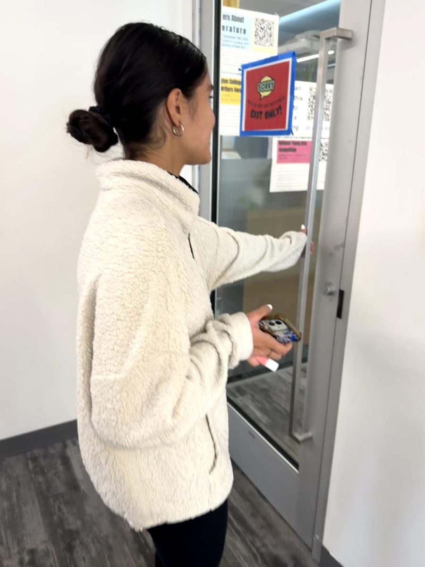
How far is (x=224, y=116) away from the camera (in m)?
1.88

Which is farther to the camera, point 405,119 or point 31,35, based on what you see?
point 31,35

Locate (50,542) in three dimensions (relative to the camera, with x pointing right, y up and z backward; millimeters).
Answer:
(-627, -999, -1695)

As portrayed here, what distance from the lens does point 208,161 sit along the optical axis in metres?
0.98

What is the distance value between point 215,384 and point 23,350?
1563mm

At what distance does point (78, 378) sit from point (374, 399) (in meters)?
0.83

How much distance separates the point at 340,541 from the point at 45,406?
149cm

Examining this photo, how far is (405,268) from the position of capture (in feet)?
3.58

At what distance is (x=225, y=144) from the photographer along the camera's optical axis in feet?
6.32

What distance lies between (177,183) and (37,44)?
4.51 feet

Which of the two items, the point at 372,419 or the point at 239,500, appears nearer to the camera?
the point at 372,419

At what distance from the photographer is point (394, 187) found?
109 centimetres

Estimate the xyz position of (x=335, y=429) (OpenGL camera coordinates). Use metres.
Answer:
(0.40, -0.47, -1.41)

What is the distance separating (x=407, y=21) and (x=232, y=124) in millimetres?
937

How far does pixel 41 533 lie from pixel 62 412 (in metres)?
0.62

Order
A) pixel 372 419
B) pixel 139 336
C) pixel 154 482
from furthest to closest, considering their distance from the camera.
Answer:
pixel 372 419, pixel 154 482, pixel 139 336

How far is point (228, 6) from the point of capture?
5.85 ft

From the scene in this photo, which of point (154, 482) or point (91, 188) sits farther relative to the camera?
point (91, 188)

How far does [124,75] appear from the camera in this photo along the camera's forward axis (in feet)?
2.64

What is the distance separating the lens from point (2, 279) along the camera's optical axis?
1967 millimetres

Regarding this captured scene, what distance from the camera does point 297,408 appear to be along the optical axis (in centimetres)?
150

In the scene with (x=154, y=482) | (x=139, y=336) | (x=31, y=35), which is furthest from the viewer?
(x=31, y=35)

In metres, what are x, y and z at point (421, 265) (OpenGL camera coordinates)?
(0.50, 0.04, -1.05)
